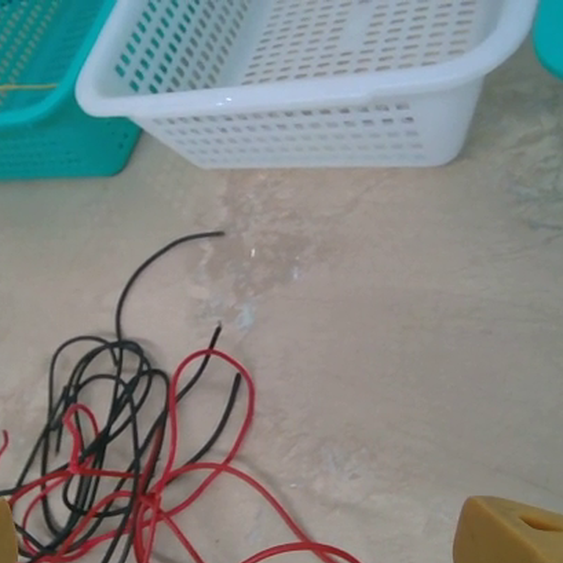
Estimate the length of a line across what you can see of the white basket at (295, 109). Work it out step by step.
True size ~ 24.0 cm
Edge pixels: (77, 83), (481, 83)
Apparent size = 481 - 77 = 404 px
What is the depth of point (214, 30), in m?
0.437
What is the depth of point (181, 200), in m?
0.421
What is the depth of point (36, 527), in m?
0.345
